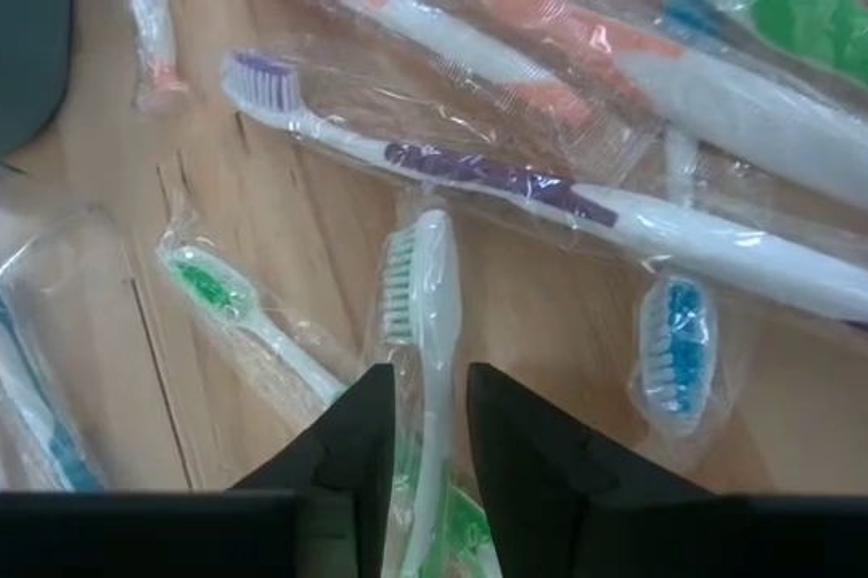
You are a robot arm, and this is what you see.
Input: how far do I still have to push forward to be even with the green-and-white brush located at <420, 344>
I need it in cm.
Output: 1.4 cm
